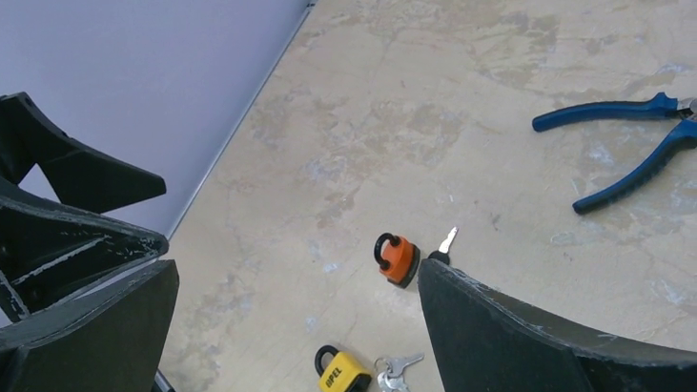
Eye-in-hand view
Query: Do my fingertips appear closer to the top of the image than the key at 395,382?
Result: Yes.
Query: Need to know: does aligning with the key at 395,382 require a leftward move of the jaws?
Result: No.
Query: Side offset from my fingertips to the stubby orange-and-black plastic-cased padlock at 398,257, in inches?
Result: 3.9 in to the right.
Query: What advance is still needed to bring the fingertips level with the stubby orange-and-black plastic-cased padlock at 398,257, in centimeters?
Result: 15.9 cm.
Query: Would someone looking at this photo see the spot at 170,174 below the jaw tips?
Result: No.
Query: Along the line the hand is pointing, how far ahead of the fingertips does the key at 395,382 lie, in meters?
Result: 0.062 m.
